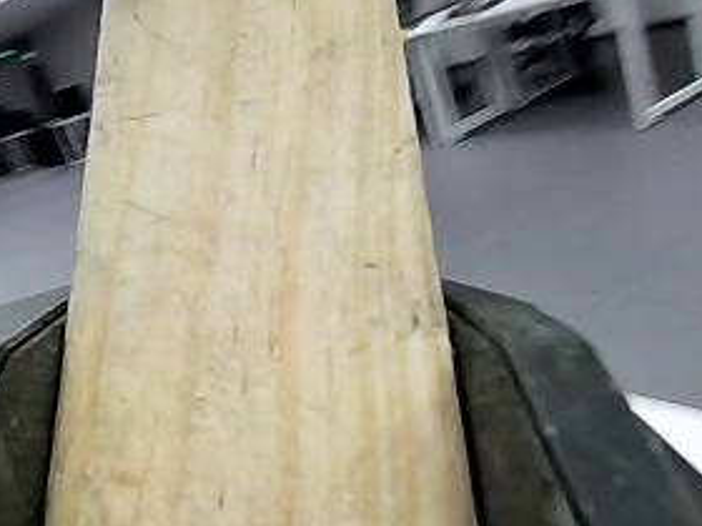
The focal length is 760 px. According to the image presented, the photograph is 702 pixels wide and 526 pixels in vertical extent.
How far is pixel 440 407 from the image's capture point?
0.08 meters

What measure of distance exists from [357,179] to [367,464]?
3.2 centimetres

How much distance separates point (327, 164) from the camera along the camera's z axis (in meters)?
0.09

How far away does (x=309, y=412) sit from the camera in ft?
0.25

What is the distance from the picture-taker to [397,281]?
0.08m

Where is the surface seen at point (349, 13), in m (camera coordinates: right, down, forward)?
(0.000, -0.032, 0.097)

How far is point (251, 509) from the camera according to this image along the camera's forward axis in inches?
2.85

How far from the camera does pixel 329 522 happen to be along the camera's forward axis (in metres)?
0.07

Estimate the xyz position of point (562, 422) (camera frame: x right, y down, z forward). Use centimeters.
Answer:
(1.7, 1.3, 6.6)

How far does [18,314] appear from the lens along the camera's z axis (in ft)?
0.26

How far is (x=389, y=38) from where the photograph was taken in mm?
97

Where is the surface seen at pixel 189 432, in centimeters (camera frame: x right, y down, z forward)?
(-1.6, 1.7, 7.5)

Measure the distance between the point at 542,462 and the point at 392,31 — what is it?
58 millimetres

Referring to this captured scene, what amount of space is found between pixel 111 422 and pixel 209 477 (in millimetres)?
11

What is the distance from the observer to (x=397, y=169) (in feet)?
0.29
